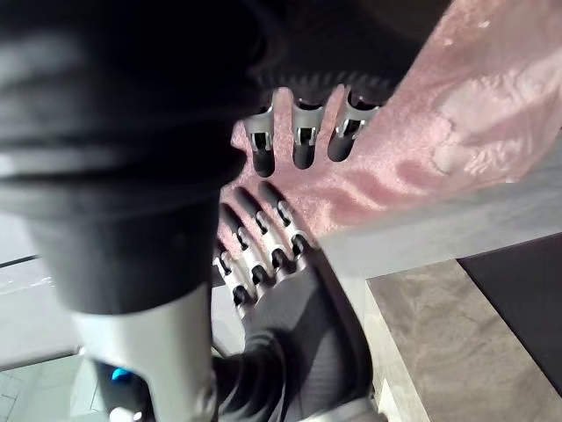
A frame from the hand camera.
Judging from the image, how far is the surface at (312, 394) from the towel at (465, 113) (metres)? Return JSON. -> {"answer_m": 0.274}
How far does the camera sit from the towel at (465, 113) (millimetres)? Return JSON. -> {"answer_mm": 248}
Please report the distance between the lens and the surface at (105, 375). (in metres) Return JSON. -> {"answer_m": 0.075}
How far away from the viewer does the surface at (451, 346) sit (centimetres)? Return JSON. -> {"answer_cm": 37.3}
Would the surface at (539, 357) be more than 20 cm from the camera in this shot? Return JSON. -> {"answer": true}
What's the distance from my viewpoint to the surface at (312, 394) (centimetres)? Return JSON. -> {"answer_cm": 16.5}
